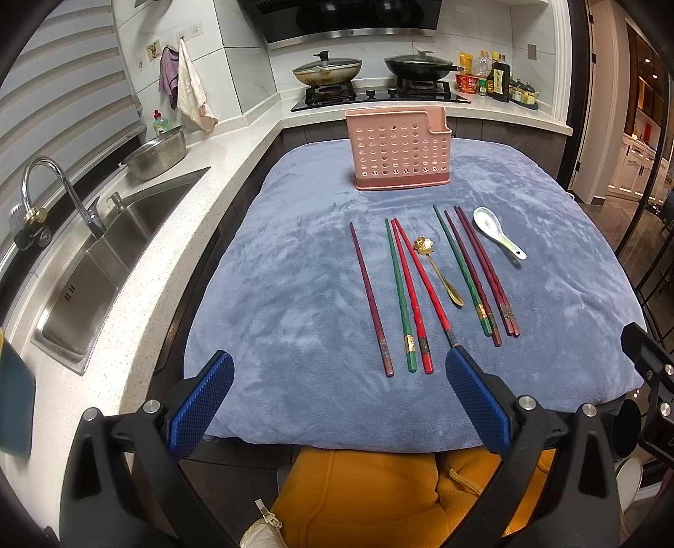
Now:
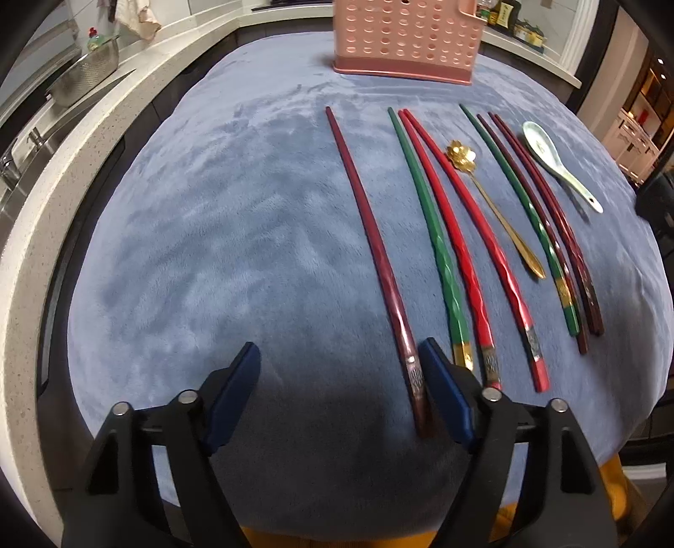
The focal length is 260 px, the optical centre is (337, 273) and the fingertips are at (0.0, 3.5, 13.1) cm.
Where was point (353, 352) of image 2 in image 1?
[358, 339]
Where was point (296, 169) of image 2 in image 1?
[335, 261]
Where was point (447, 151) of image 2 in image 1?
[415, 244]
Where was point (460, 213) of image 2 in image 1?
[416, 278]
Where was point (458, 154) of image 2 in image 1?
[421, 245]
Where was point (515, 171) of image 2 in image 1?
[460, 247]
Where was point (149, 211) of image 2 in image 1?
[256, 279]
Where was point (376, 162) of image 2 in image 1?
[375, 255]
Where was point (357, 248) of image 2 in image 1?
[362, 298]
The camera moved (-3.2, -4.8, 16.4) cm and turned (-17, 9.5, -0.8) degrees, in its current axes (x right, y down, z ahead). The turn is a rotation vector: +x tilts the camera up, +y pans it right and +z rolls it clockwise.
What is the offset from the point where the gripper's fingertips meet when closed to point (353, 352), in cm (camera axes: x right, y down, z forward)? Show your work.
Same point in image 1: (358, 339)
Lens distortion: small
Without the rotation = (358, 339) rotated by (17, -9.5, 0.8) degrees = (314, 260)
Disparity in y = 260 - 352 = -92 px
Pixels from centre = 260 - 273 = -13 px
Depth = (focal length * move down - pixels from centre * move ahead) / disparity = (260 * (-4.8) - (-13) * 16.4) / (-92) = (-1248 - (-213.2)) / (-92) = -1034.8 / (-92) = 11.2 cm
Right of the camera = (x - centre x) * depth / focal length = (353 - 337) * 11.2 / 260 = 0.7 cm
Down from the camera = (y - centre y) * depth / focal length = (352 - 273) * 11.2 / 260 = 3.4 cm
From the fingertips = (right, down, depth) - fingertips = (0.7, 3.4, 11.2) - (0.0, 3.5, 13.1) = (0.7, -0.1, -1.9) cm
Between the fingers? yes
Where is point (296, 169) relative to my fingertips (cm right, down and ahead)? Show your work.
Same point in image 1: (335, 261)
Lens distortion: too large to triangulate
Depth ≈ 16.0 cm
Right of the camera ≈ -2.7 cm
Down from the camera ≈ -6.9 cm
From the fingertips = (right, down, depth) - fingertips = (-2.7, -6.9, 16.0) - (0.0, 3.5, 13.1) = (-2.7, -10.4, 2.9) cm
Between the fingers? no
